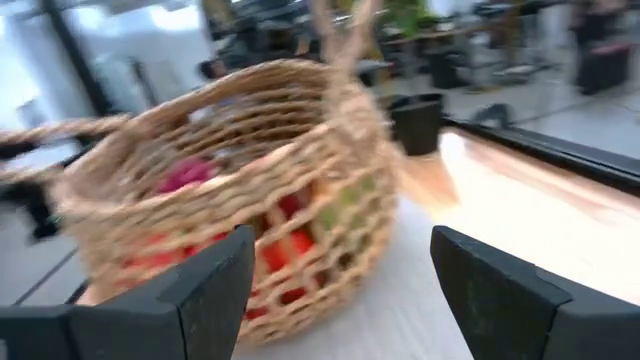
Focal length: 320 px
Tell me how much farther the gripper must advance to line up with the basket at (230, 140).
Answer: Looks like 358 mm.
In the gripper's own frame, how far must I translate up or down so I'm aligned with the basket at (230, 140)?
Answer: You'd move 51 mm down.
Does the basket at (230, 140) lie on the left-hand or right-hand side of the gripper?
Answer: Left, judging by the image.
